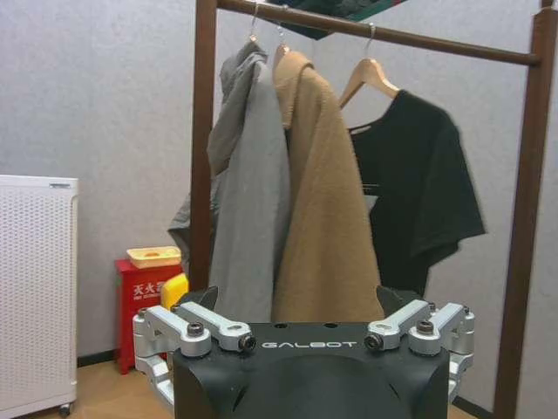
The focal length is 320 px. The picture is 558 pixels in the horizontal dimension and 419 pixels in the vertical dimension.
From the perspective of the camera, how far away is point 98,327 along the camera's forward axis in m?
1.589

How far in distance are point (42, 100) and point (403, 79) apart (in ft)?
5.790

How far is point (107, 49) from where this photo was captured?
4.778 feet

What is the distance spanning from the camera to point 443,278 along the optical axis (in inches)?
62.38

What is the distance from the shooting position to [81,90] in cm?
140.4

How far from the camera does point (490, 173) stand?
141.5cm

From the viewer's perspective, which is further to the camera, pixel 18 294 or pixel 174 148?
pixel 174 148

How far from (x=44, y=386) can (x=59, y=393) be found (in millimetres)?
78

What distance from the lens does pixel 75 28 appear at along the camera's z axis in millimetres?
1392

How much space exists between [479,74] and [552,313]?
1.070 meters

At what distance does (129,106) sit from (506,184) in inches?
69.29

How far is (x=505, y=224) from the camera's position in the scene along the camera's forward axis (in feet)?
4.463

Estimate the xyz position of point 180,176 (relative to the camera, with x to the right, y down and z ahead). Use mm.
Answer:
(-492, -161, 1707)

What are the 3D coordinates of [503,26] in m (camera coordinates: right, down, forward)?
(1.014, -0.788, 1.365)

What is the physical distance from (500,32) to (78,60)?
188.5 cm

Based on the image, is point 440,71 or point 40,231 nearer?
point 40,231

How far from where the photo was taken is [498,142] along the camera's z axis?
138.8 centimetres

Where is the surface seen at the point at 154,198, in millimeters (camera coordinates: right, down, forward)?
(-623, -42, 1676)

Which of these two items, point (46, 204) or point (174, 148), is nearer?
point (46, 204)

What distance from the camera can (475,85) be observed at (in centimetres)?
145.6

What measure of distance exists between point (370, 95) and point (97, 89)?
57.23 inches
